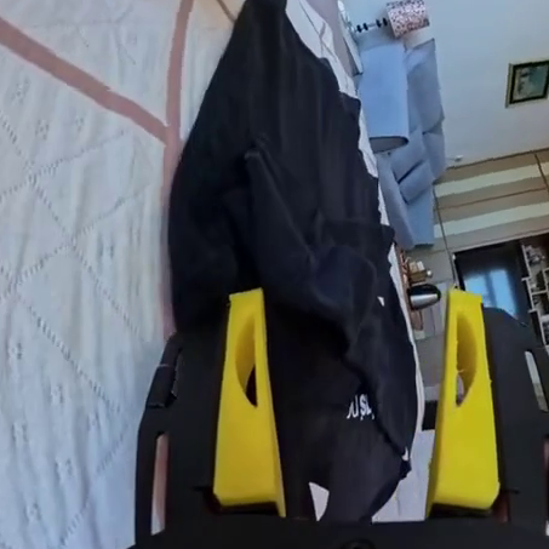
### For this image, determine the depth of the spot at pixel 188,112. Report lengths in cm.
20.9

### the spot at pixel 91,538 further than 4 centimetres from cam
Yes

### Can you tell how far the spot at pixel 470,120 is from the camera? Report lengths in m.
3.083

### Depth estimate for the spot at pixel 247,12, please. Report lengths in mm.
313

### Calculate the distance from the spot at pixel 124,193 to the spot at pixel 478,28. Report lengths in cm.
310.9

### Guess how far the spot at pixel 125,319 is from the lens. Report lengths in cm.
13.6

